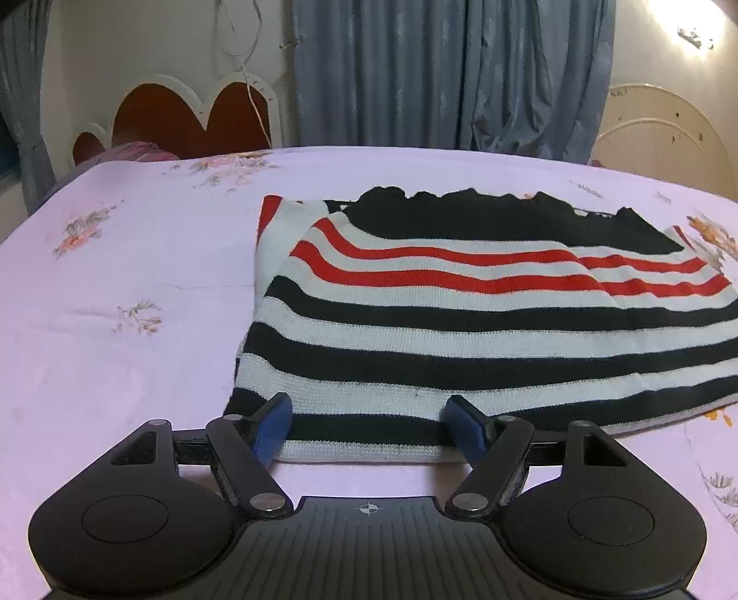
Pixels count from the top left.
How far away does the point at (604, 99) sit from the point where this was shot?
(A) 103.5 cm
(B) 149.8 cm
A
Any idea how far the point at (411, 212) is from the point at (658, 255)?
(A) 5.3 cm
(B) 9.1 cm
(C) 26.6 cm
(D) 15.5 cm
C
Depth reading at the point at (658, 255)?
(A) 25.9 cm
(B) 13.6 cm
A
the depth at the point at (485, 67)?
(A) 112.1 cm
(B) 77.1 cm
A
distance camera the point at (274, 156)
(A) 32.2 cm
(B) 48.9 cm
B
Could you figure out which of the point at (411, 212) and the point at (313, 174) is farther away?
(A) the point at (411, 212)
(B) the point at (313, 174)
B
